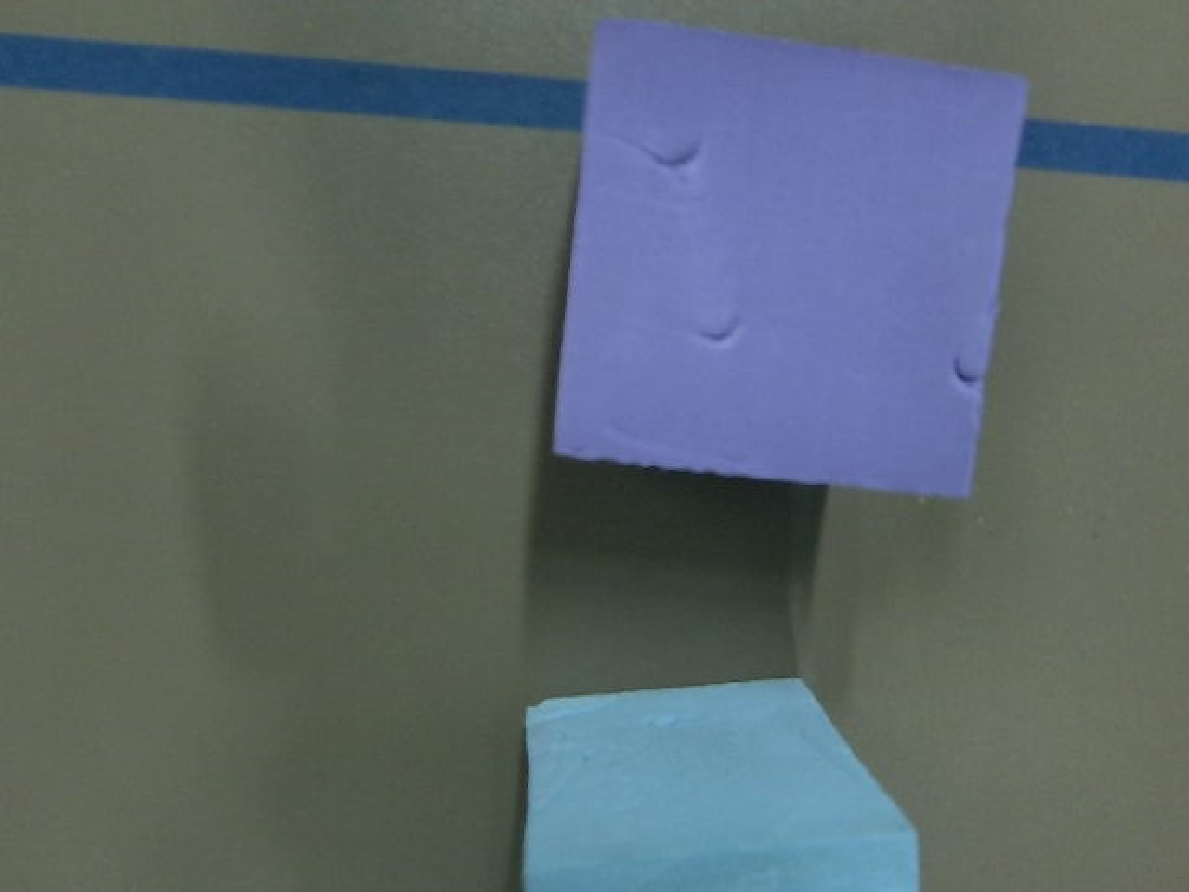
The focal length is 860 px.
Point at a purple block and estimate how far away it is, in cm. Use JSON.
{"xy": [790, 227], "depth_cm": 12.1}
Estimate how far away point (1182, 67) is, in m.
0.181
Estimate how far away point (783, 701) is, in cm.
17.3
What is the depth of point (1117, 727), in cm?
19.6
